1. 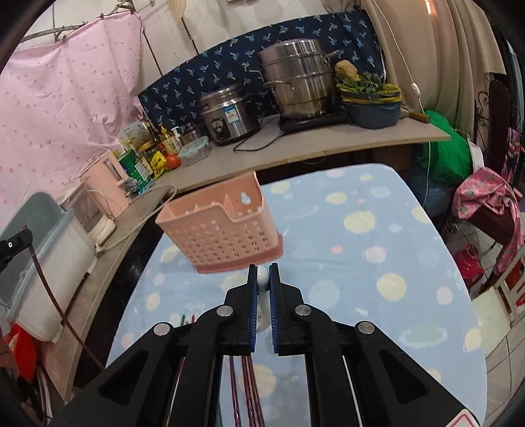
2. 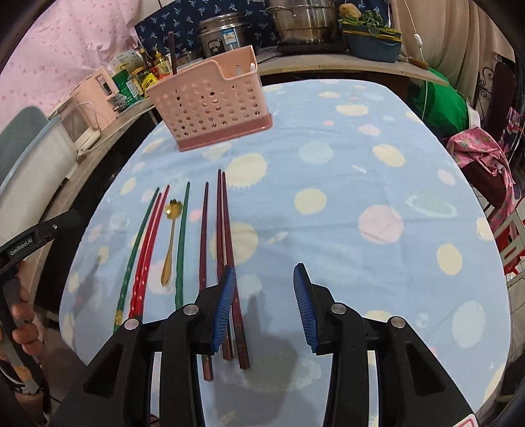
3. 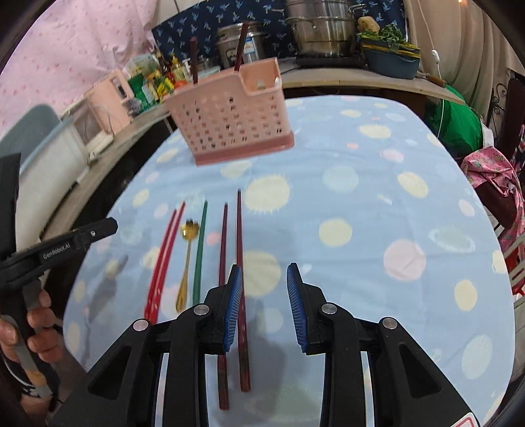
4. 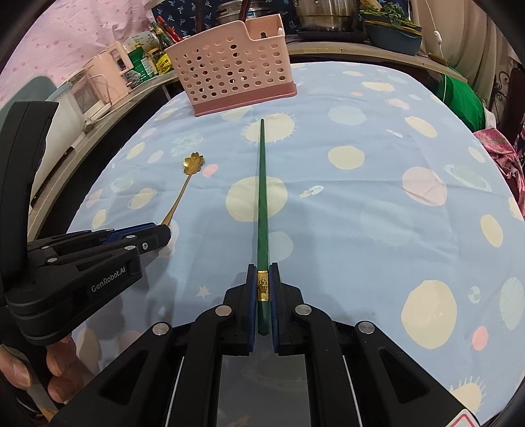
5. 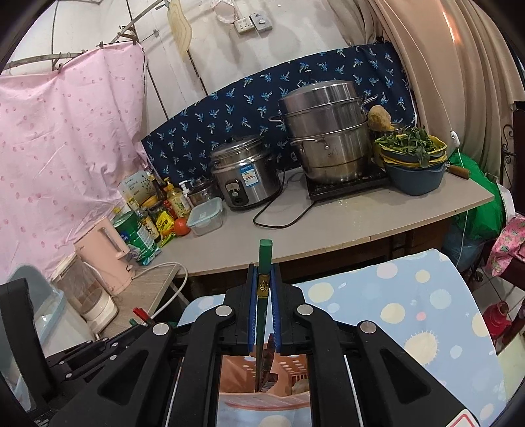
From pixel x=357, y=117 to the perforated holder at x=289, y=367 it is 64.2 cm.
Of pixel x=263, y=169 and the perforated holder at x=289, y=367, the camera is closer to the perforated holder at x=289, y=367.
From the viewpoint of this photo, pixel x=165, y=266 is 61.3 cm away.
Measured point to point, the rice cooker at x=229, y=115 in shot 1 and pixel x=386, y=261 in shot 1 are 81.2 cm apart.
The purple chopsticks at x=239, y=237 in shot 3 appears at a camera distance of 23.3 cm.
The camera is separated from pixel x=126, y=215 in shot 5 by 68.4 cm.
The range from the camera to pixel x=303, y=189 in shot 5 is 80.1 cm.
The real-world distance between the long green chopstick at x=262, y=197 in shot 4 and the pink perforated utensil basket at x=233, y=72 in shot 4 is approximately 22.9 cm.
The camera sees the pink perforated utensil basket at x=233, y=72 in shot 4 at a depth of 24.9 cm.
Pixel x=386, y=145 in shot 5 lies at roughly 50.8 cm from the camera.
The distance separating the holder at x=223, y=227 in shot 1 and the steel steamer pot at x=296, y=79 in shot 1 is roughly 61.0 cm.
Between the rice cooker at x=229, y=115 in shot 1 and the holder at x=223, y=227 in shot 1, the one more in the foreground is the holder.
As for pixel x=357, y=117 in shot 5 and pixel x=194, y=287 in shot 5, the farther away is pixel x=194, y=287 in shot 5.
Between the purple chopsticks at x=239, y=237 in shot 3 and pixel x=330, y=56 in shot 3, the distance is 77.8 cm.
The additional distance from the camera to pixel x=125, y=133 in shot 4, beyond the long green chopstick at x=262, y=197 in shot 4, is 36.4 cm.
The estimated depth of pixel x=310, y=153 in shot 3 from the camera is 29.6 cm.
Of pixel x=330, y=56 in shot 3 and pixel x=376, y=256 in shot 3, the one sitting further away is pixel x=330, y=56 in shot 3.
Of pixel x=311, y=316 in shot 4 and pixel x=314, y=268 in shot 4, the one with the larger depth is pixel x=314, y=268 in shot 4.
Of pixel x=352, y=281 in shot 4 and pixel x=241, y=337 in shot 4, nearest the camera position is pixel x=241, y=337 in shot 4.
